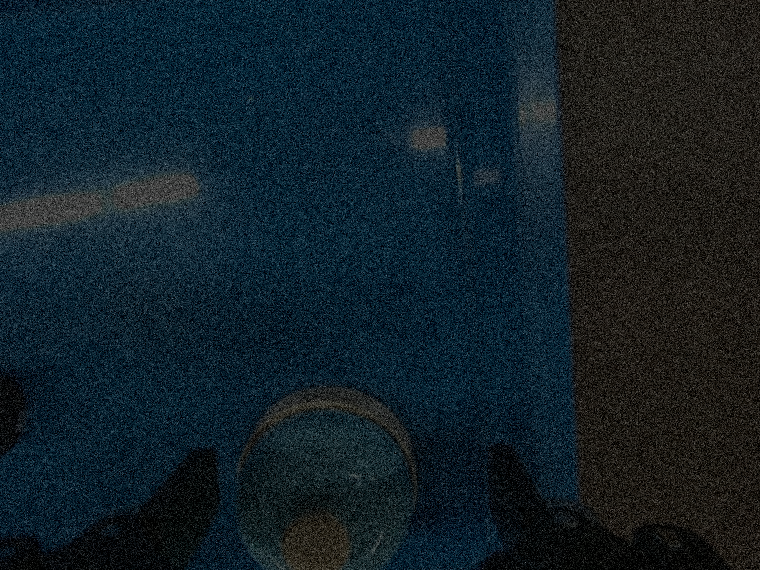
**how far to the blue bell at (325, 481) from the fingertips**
The gap is 27mm.

